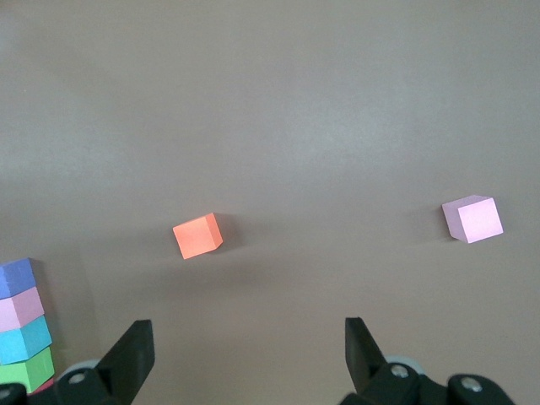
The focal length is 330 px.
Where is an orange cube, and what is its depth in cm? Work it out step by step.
Location: (197, 235)
Endpoints: (178, 243), (219, 229)
Size in the image = sqrt((219 - 178)^2 + (243 - 229)^2) = 43 px
Real size: about 7.5 cm
Distance = focal length * real size / size in the image = 330 * 7.5 / 43 = 57.6 cm
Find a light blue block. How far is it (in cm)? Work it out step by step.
Location: (21, 343)
Endpoints: (17, 329), (29, 358)
Size in the image = sqrt((29 - 17)^2 + (358 - 329)^2) = 31 px
Real size: about 6.0 cm
Distance = focal length * real size / size in the image = 330 * 6.0 / 31 = 63.9 cm
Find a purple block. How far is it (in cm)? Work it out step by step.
Location: (18, 278)
Endpoints: (10, 262), (18, 293)
Size in the image = sqrt((18 - 10)^2 + (293 - 262)^2) = 32 px
Real size: about 6.0 cm
Distance = focal length * real size / size in the image = 330 * 6.0 / 32 = 61.9 cm
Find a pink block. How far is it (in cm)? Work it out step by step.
Location: (473, 221)
Endpoints: (466, 198), (479, 239)
Size in the image = sqrt((479 - 466)^2 + (239 - 198)^2) = 43 px
Real size: about 7.4 cm
Distance = focal length * real size / size in the image = 330 * 7.4 / 43 = 56.8 cm
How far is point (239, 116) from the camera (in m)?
0.59
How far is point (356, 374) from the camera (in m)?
0.13
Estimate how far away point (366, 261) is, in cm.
60.7
